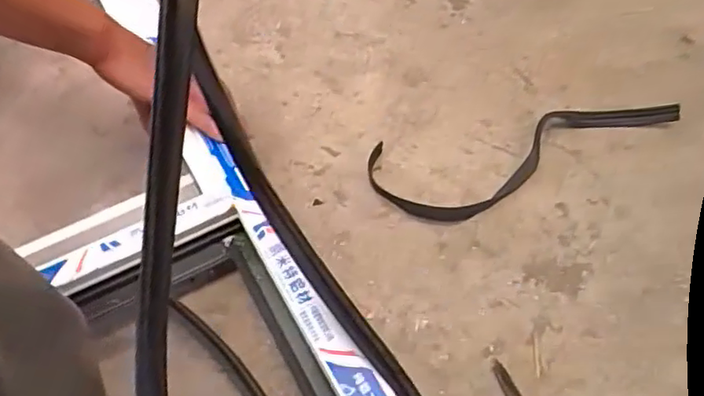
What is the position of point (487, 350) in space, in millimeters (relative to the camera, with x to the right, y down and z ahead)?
(133, 150, 587)

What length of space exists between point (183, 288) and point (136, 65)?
0.235 m

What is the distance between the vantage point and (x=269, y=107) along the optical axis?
806 mm

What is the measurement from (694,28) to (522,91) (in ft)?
0.881

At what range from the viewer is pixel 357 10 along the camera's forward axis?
3.044 feet

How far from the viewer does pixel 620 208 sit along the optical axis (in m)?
0.671

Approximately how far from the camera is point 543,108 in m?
0.759

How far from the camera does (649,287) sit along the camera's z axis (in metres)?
0.619

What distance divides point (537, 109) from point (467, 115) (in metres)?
0.089

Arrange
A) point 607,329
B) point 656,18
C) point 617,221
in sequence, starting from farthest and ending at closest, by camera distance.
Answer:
1. point 656,18
2. point 617,221
3. point 607,329

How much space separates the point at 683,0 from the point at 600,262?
44.9 cm

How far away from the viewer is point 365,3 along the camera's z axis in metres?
0.932

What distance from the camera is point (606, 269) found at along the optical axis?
63.2 centimetres

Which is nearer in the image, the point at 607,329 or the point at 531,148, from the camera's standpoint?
the point at 607,329

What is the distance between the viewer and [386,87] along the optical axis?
811 millimetres

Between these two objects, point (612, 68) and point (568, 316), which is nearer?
point (568, 316)

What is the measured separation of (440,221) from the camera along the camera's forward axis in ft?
2.190

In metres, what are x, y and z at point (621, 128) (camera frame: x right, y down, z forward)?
(0.335, -0.086, 0.741)

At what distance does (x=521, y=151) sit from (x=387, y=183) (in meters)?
0.168

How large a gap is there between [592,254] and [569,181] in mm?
98

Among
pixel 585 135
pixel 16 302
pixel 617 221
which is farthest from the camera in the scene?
pixel 585 135

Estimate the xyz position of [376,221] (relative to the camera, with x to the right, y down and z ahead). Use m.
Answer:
(0.028, 0.027, 0.682)
